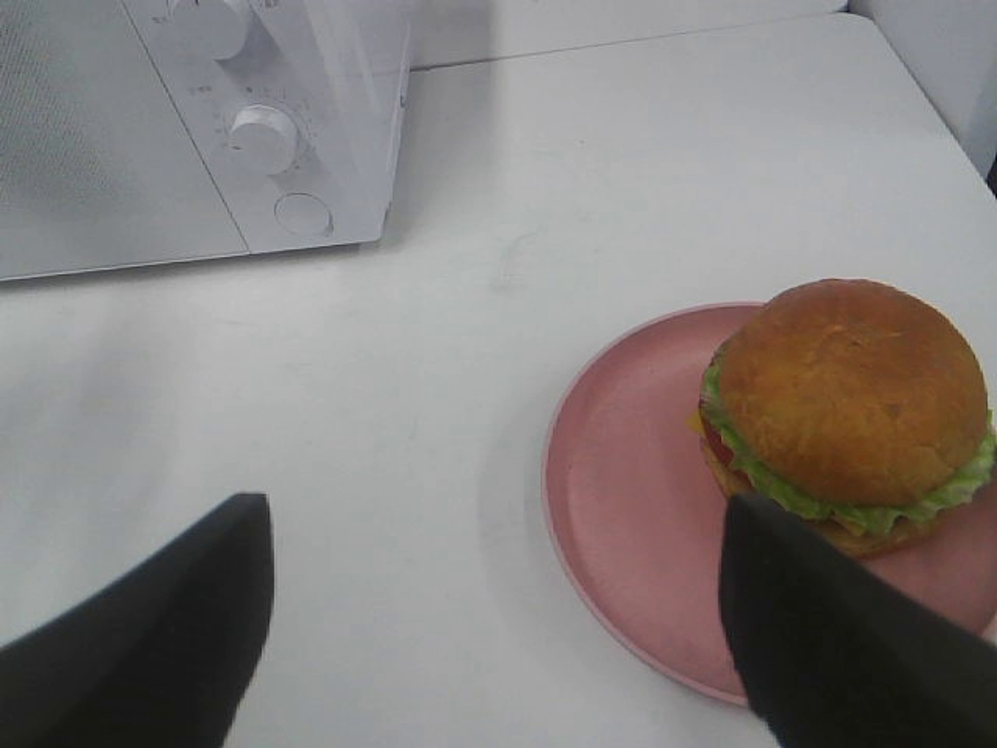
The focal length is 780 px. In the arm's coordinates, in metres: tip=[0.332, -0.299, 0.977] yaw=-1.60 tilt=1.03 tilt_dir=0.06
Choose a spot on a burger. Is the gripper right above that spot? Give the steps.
Burger: pixel (848, 405)
Spot straight below the gripper: below the image
Gap right in the image ≈ 0.118 m
Gap up in the image ≈ 0.116 m
Image right, in the arm's axes = (cos(yaw), sin(yaw)) = (cos(-1.60), sin(-1.60)) = (-0.029, -1.000)
Image up, in the arm's axes = (-sin(yaw), cos(yaw)) = (1.000, -0.029)
Move = gap right × image right + gap up × image up = 0.118 × (-0.029, -1.000) + 0.116 × (1.000, -0.029) = (0.113, -0.121) m
Target = tip + move = (0.332, -0.299) + (0.113, -0.121) = (0.445, -0.420) m
Length of the move = √(0.113² + (-0.121)²) = 0.166 m
Lined up (within 0.02 m)? 0.166 ≥ 0.02, so no
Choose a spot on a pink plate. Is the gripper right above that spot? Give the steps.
Pink plate: pixel (622, 485)
Spot straight below the gripper: below the image
Gap right in the image ≈ 0.034 m
Gap up in the image ≈ 0.135 m
Image right, in the arm's axes = (cos(yaw), sin(yaw)) = (cos(-1.60), sin(-1.60)) = (-0.029, -1.000)
Image up, in the arm's axes = (-sin(yaw), cos(yaw)) = (1.000, -0.029)
Move = gap right × image right + gap up × image up = 0.034 × (-0.029, -1.000) + 0.135 × (1.000, -0.029) = (0.134, -0.038) m
Target = tip + move = (0.332, -0.299) + (0.134, -0.038) = (0.466, -0.337) m
Length of the move = √(0.134² + (-0.038)²) = 0.139 m
Lined up (within 0.02 m)? 0.139 ≥ 0.02, so no
